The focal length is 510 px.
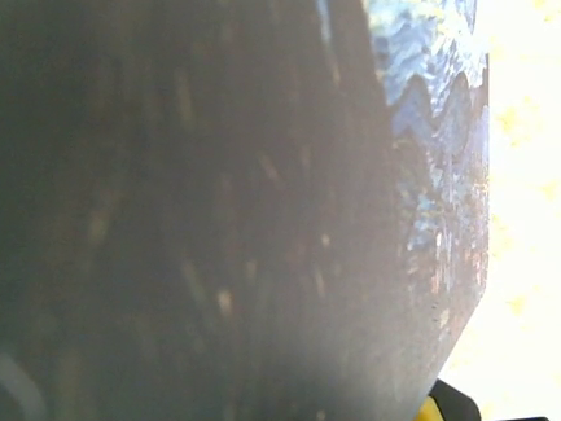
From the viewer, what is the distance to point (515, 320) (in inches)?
25.30

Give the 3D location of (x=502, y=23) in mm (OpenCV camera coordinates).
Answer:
(255, -215, 619)

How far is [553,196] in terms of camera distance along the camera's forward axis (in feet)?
2.029

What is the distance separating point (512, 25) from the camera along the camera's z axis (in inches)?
24.24

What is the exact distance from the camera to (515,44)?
24.29 inches

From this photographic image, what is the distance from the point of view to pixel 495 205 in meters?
0.638

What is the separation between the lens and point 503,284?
64.3cm

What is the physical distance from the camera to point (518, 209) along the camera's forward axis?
0.630 meters

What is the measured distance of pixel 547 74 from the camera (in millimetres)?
610

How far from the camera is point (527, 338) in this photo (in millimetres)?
640
